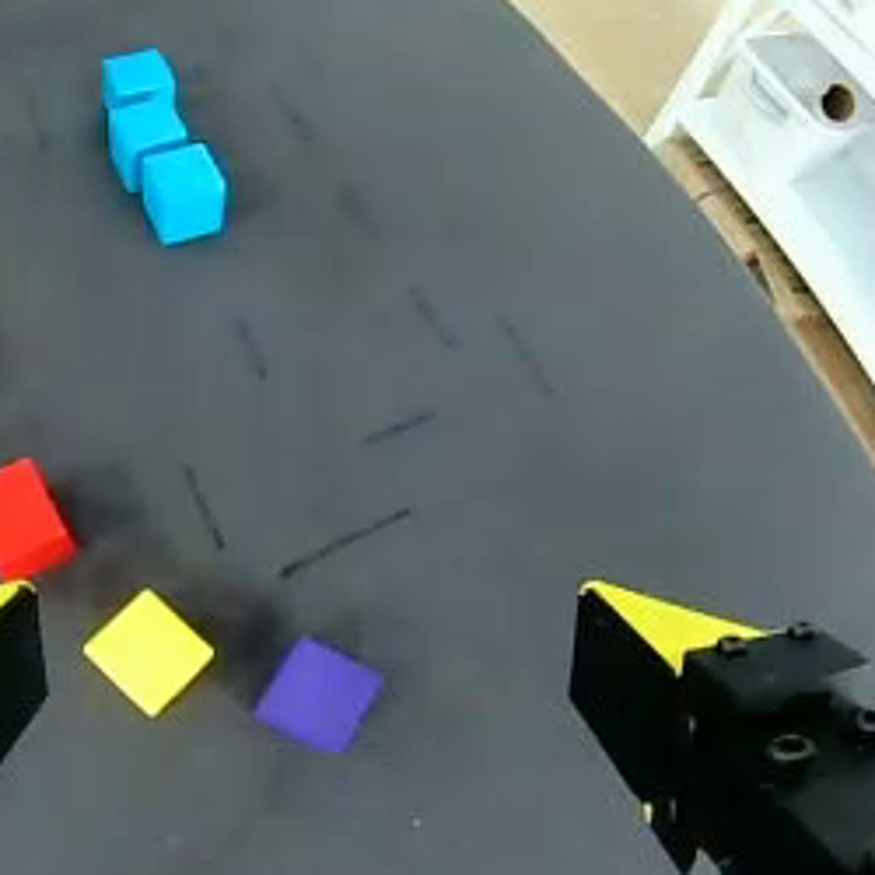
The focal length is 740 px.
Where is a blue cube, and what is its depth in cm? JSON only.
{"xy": [183, 183], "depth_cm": 31.3}
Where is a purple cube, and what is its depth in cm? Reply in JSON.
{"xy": [323, 691], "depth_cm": 21.5}
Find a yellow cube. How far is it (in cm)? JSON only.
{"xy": [145, 649], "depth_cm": 21.2}
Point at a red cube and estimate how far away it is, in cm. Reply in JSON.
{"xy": [12, 516], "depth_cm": 22.5}
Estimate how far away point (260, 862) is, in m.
0.21
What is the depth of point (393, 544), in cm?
27.7
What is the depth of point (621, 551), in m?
0.29
